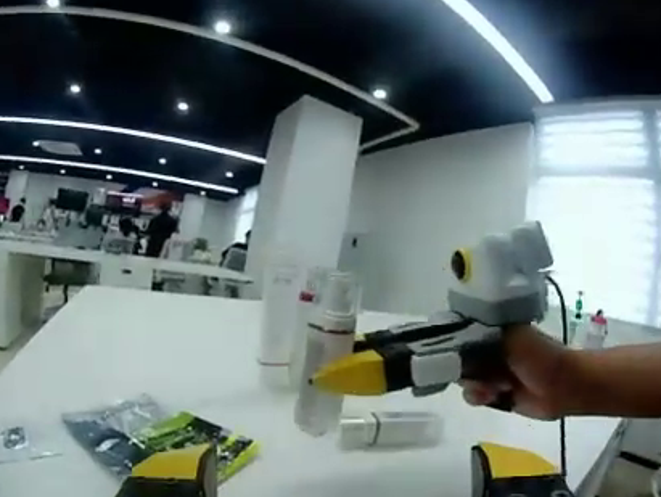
In the actual world, pixel column 261, row 119 is how far from pixel column 76, row 271?
A) 5.6 feet
B) 8.9 feet
Answer: B
depth from camera for pixel column 607, row 225
A) 1.7 feet
B) 3.2 feet
C) 5.9 feet
Answer: C
distance camera pixel column 76, row 271
A) 8.3 feet
B) 4.5 feet
Answer: A
Camera distance of pixel column 447, row 123?
A) 5.4 feet
B) 10.4 feet
C) 19.8 feet
D) 37.7 feet
Answer: B
What is the Euclidean distance between pixel column 357, row 237 and pixel column 375, row 92?
A) 5.7 feet
B) 9.0 feet
Answer: A
Taking depth into account, what's the distance between pixel column 407, row 455 and pixel column 447, row 123?
A) 38.6 feet
B) 20.9 feet
C) 6.1 feet
D) 11.3 feet
Answer: D
Need to know if pixel column 407, row 455 is further from the camera than pixel column 375, row 92.
A) Yes
B) No
Answer: B
Has pixel column 261, row 119 got more than 6 feet of space between it and the camera?
A) Yes
B) No
Answer: A
